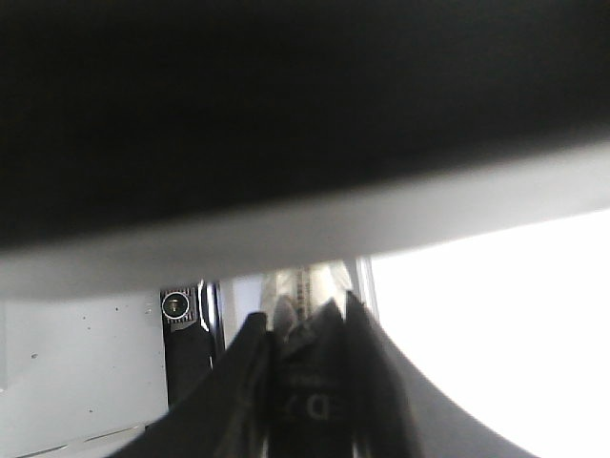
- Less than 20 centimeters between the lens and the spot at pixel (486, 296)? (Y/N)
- N.
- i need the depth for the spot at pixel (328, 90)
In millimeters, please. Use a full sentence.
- The z-distance from the camera to the spot at pixel (328, 90) is 131 millimeters.
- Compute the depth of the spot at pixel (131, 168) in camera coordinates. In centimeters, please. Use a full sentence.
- From where the picture was taken, the spot at pixel (131, 168) is about 14.0 centimeters away.
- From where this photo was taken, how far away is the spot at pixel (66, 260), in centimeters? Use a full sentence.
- From the viewpoint of this photo, the spot at pixel (66, 260) is 15.7 centimeters away.
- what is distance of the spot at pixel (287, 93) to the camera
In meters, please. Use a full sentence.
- The camera is separated from the spot at pixel (287, 93) by 0.131 meters.
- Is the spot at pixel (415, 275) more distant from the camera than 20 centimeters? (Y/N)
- Y.
